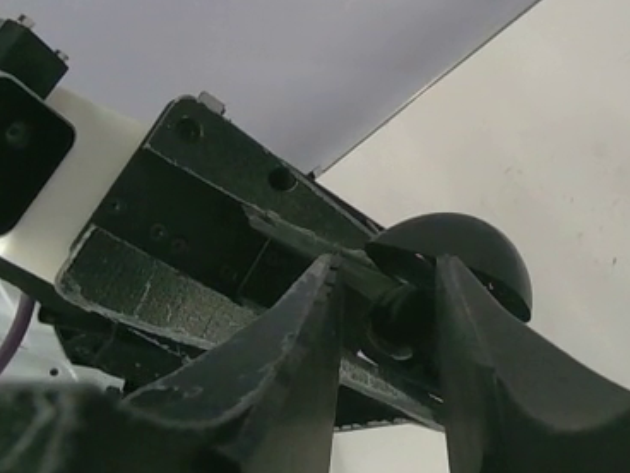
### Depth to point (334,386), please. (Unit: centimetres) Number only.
12.5

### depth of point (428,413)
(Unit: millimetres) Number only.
166

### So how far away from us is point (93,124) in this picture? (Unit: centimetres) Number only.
22.3

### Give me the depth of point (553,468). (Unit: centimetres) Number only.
4.8

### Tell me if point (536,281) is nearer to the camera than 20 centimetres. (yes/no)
no

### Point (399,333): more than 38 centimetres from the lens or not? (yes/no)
no

